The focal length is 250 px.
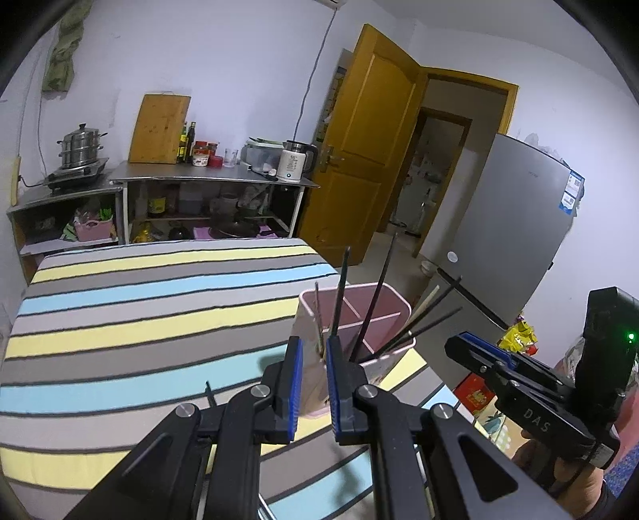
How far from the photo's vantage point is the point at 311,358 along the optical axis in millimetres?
270

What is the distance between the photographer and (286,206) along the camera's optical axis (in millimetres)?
1611

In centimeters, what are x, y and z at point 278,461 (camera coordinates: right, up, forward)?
(-4.5, -21.9, 23.1)

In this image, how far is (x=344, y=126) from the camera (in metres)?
1.43

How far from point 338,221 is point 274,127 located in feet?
2.90

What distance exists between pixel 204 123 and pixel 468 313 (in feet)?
6.25

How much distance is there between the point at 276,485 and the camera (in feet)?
0.67

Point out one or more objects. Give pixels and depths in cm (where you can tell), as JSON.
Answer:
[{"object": "grey fridge", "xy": [507, 240], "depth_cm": 86.4}, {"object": "kettle", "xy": [293, 161], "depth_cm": 131.5}, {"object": "steamer pot", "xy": [82, 145]}, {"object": "striped table", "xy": [139, 319], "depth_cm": 33.1}, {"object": "open wooden door", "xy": [371, 139], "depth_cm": 159.7}, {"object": "pink divided utensil holder", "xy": [393, 308], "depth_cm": 34.8}]

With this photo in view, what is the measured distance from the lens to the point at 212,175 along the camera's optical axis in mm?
1170

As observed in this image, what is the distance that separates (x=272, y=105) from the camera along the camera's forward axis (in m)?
1.40

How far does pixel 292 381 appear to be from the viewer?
0.281 ft

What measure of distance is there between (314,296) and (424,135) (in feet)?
13.00

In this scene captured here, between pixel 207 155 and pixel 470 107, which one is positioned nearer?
pixel 207 155

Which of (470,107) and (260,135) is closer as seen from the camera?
(260,135)

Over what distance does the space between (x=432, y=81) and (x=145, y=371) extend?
13.328 ft

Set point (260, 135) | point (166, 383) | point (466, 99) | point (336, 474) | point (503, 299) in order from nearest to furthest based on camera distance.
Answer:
point (336, 474), point (166, 383), point (503, 299), point (260, 135), point (466, 99)

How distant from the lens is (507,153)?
2.548 feet

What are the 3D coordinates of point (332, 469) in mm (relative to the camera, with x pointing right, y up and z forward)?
(20, -237, 237)
